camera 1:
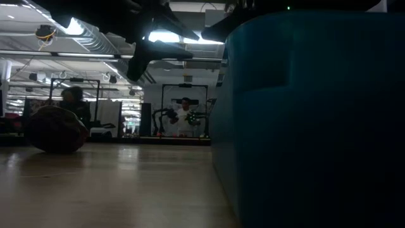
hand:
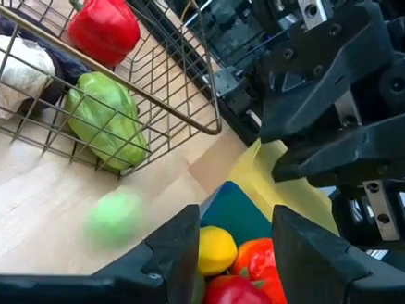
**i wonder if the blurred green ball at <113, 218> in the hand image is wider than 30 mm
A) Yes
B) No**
A

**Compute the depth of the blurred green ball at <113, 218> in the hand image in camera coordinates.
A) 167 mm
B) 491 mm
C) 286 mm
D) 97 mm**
C

